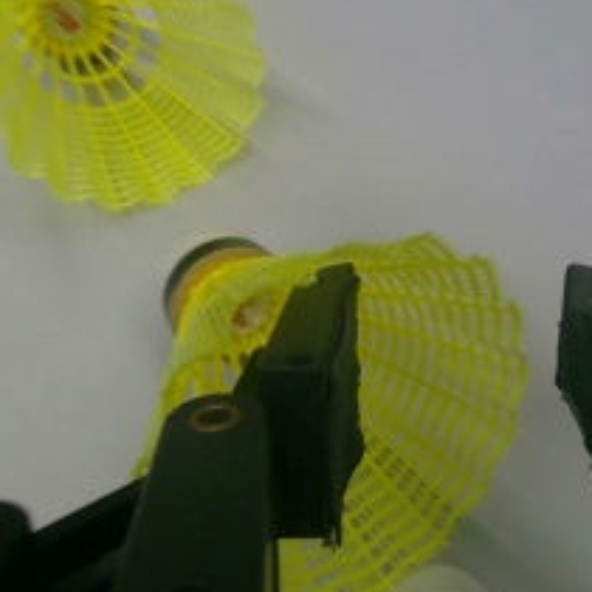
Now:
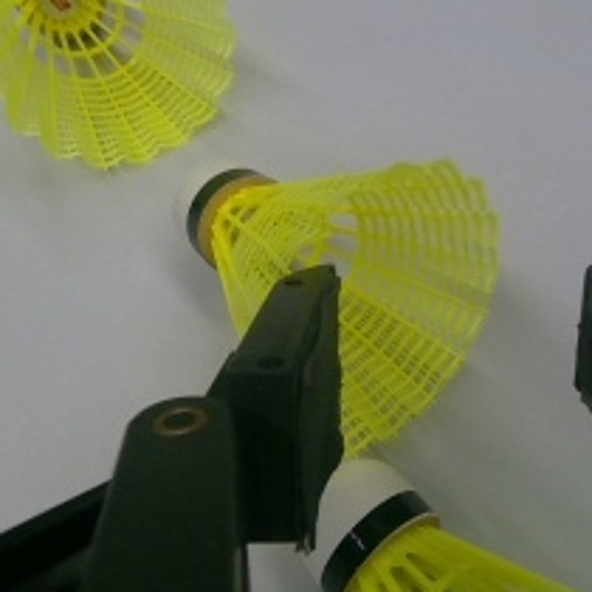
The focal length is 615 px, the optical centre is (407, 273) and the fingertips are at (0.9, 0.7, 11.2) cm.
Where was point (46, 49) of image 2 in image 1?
[52, 74]
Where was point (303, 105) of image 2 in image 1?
[337, 136]
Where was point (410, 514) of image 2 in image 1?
out of view
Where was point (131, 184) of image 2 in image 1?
[147, 228]
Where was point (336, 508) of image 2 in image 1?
out of view
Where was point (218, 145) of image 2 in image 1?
[245, 182]
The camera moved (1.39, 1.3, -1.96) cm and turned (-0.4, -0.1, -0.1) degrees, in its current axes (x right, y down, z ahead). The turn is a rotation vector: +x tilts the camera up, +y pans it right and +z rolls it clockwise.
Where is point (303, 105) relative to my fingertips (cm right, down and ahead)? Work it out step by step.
In image 1: (337, 136)
Lens distortion: small
Corrected for the turn = (337, 136) rotated by (0.4, 0.1, 0.1) degrees = (338, 131)
Shift in x = 338 - 303 = 35 px
Pixels from centre = 338 - 407 = -69 px
Depth = (focal length * move right - pixels from centre * move ahead) / shift = (615 * 1.39 - (-69) * (-1.96)) / 35 = (854.85 - 135.24) / 35 = 719.61 / 35 = 20.6 cm
Right of the camera = (x - centre x) * depth / focal length = (303 - 407) * 20.6 / 615 = -3.5 cm
Down from the camera = (y - centre y) * depth / focal length = (105 - 273) * 20.6 / 615 = -5.6 cm
Offset = (right, down, depth) - fingertips = (-3.5, -5.6, 20.6) - (0.9, 0.7, 11.2) = (-4.4, -6.3, 9.4) cm
Is that point where the fingertips would close? no
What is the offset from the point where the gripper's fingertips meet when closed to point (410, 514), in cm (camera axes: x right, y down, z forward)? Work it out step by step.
In image 1: out of view, so can't triangulate
Estimated depth ≈ 11.8 cm
Right of the camera = (x - centre x) * depth / focal length = (410 - 407) * 11.8 / 615 = 0.1 cm
Down from the camera = (y - centre y) * depth / focal length = (514 - 273) * 11.8 / 615 = 4.6 cm
Offset = (right, down, depth) - fingertips = (0.1, 4.6, 11.8) - (0.9, 0.7, 11.2) = (-0.8, 3.9, 0.6) cm
Is that point where the fingertips would close? no
